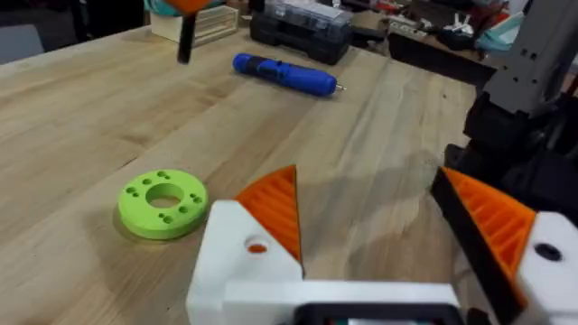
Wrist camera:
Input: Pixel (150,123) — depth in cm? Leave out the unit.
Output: 47.3
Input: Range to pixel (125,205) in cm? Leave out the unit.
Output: 32.6
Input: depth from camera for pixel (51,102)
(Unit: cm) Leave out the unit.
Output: 46.8
